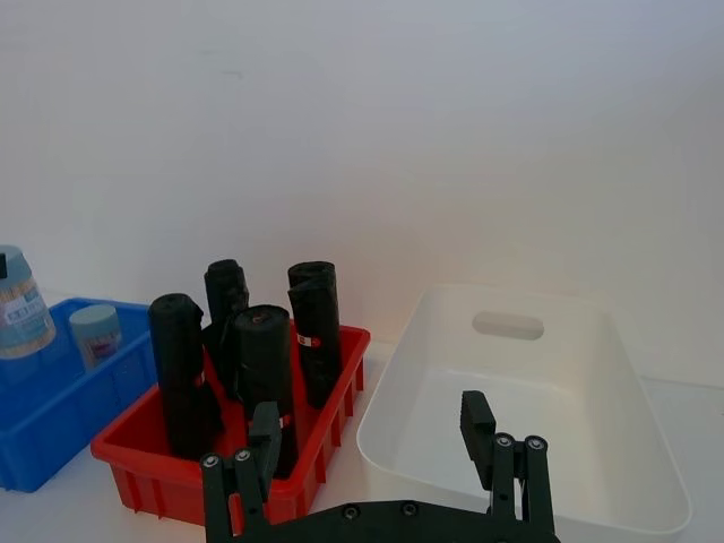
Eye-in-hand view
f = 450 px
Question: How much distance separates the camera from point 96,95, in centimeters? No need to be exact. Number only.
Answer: 61

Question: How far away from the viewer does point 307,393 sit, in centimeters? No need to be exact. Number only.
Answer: 49

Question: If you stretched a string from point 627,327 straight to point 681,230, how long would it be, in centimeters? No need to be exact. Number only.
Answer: 12

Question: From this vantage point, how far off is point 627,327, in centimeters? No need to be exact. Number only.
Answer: 52

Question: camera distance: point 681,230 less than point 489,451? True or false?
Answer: False.

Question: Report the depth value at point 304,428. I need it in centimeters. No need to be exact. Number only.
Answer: 46

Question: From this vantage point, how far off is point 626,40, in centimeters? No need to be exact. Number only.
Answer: 42

